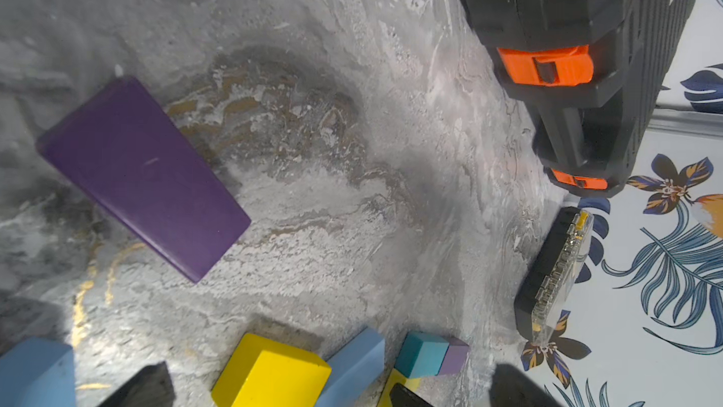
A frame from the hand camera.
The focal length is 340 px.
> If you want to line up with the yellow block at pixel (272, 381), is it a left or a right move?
left
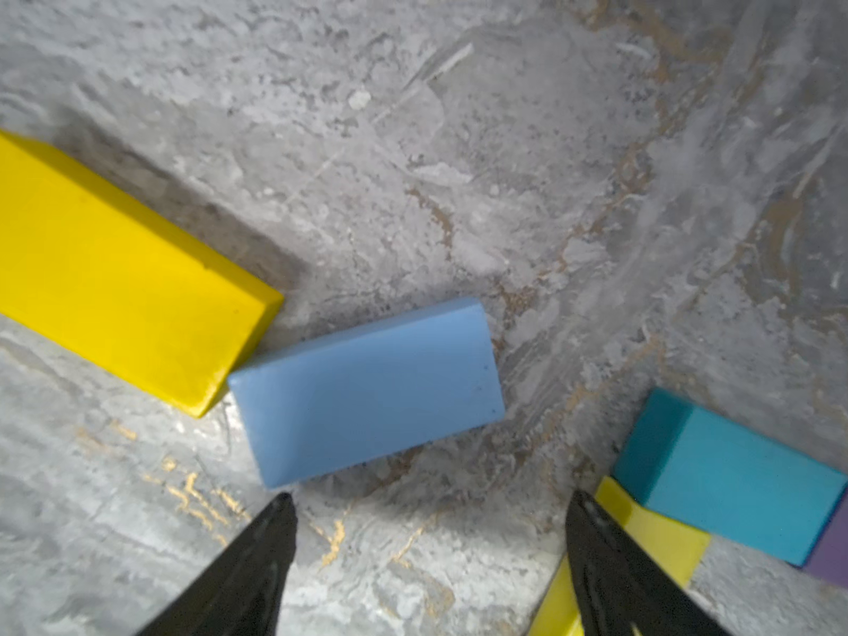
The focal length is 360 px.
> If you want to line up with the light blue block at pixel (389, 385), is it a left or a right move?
left
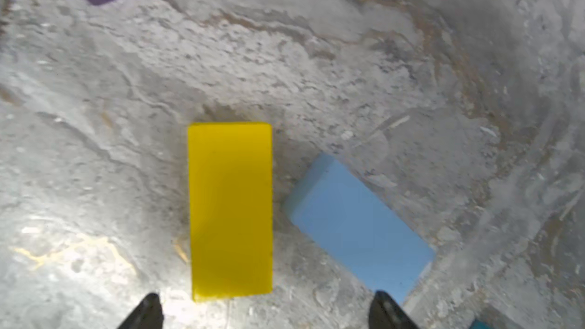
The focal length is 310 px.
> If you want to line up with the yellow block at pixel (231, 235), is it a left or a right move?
left
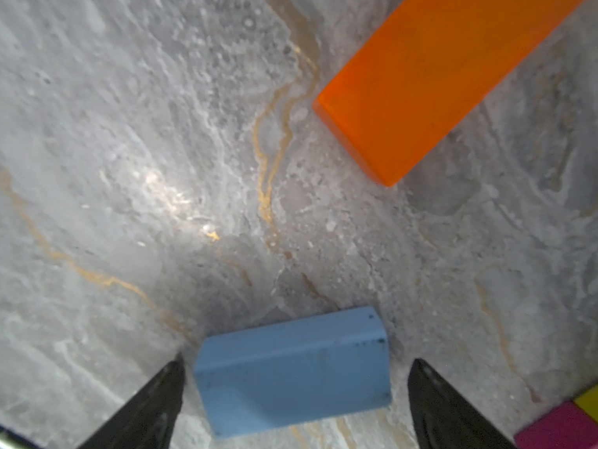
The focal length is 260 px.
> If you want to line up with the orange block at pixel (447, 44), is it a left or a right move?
right
